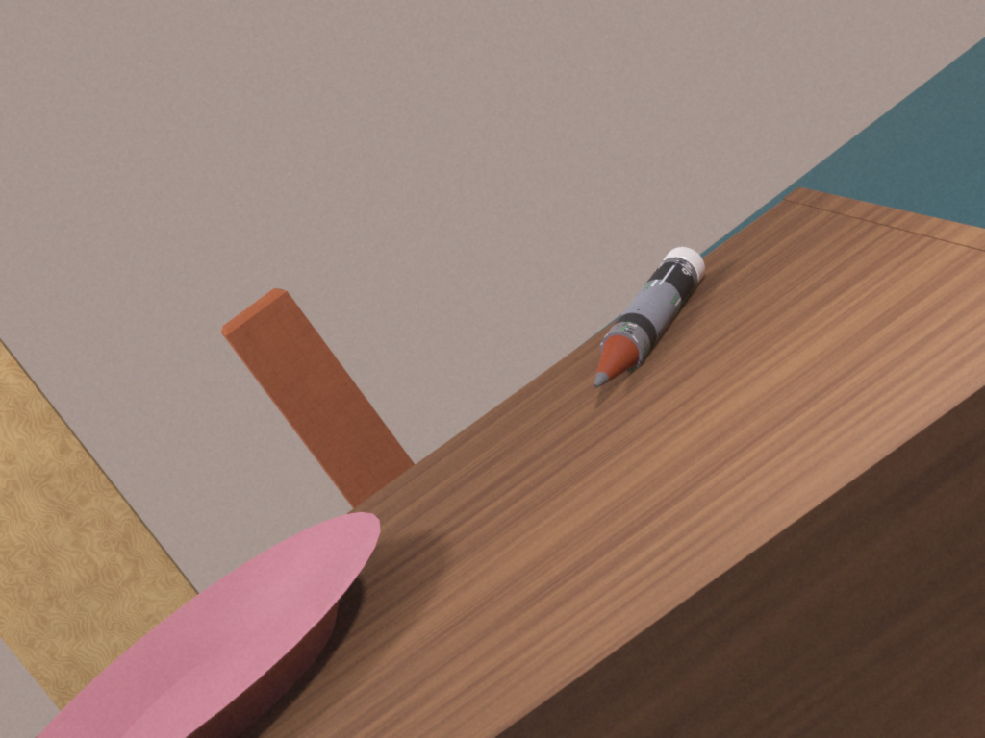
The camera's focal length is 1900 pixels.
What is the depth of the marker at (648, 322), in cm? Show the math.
Real size ~ 1.4 cm
Edge pixels: (627, 307), (662, 332)
Apparent size = sqrt((662 - 627)**2 + (332 - 307)**2) = 43 px
Depth = focal length * real size / apparent size = 1900 * 1.4 / 43 = 61.9 cm
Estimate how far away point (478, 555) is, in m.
0.539
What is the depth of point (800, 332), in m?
0.532
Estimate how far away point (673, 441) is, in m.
0.518
